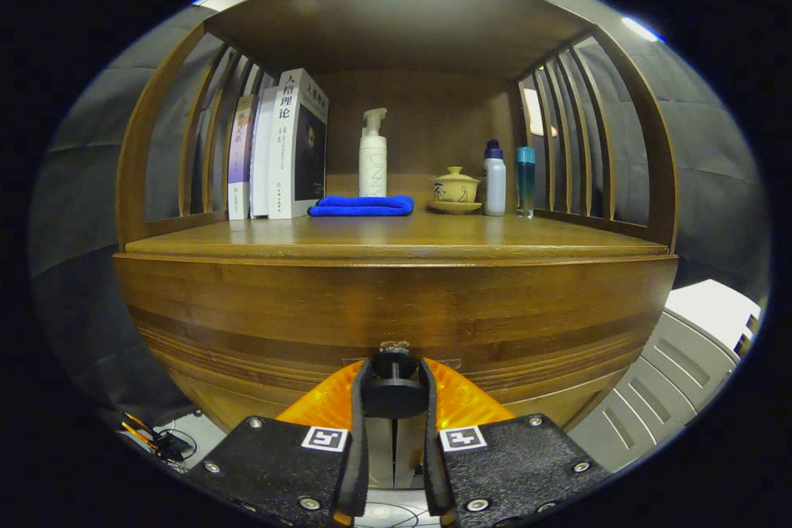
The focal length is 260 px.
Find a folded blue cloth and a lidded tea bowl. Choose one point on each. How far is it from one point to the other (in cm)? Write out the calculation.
Folded blue cloth: at (362, 205), depth ≈ 33.8 cm
Lidded tea bowl: at (455, 190), depth ≈ 36.0 cm
Offset in the image plane ≈ 13.9 cm
Depth offset = 36.0 − 33.8 = 2.2 cm
Straight-line distance = √(offset in the image plane² + depth offset²) = √(13.9² + 2.2²) = 14.1 cm
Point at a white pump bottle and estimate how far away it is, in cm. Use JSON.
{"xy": [372, 154], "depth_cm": 35.8}
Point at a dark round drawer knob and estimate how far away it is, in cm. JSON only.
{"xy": [393, 392], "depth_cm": 10.8}
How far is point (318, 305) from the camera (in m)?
0.141
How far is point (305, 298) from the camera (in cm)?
14.0
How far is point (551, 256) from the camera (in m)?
0.135
